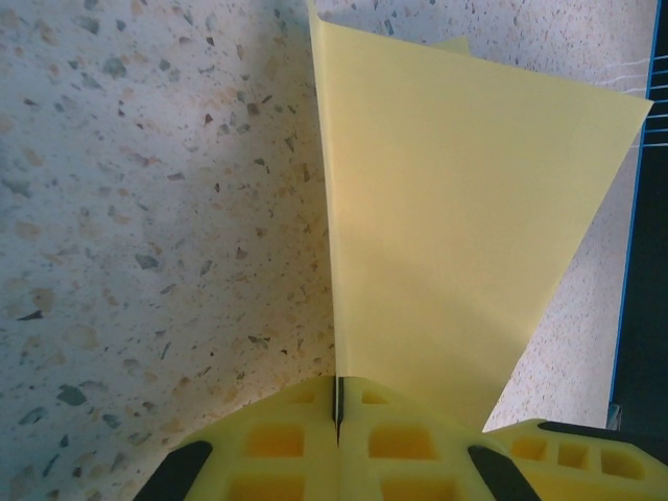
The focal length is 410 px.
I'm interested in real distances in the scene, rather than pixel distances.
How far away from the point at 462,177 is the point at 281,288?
6.7 cm

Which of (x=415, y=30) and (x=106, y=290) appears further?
(x=415, y=30)

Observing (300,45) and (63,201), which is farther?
(300,45)

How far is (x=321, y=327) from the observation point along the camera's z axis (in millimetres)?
116

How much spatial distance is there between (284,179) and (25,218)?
2.09 inches

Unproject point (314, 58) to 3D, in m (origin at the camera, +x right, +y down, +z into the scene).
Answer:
(-0.005, -0.047, 0.100)

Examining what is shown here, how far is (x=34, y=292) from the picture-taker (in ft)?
0.216

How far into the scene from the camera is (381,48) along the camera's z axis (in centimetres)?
11.1

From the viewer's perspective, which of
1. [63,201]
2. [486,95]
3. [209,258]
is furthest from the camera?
[486,95]

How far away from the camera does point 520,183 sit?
13.1 centimetres

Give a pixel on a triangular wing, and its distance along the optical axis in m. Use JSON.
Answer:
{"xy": [449, 209], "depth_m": 0.128}

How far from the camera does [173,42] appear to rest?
3.04 inches

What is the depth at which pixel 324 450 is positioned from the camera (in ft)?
0.204

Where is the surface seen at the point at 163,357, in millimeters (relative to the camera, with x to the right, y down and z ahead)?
(-35, 22, 83)

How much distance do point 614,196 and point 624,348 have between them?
270 mm

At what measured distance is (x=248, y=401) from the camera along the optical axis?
0.327 ft

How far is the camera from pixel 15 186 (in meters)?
0.062
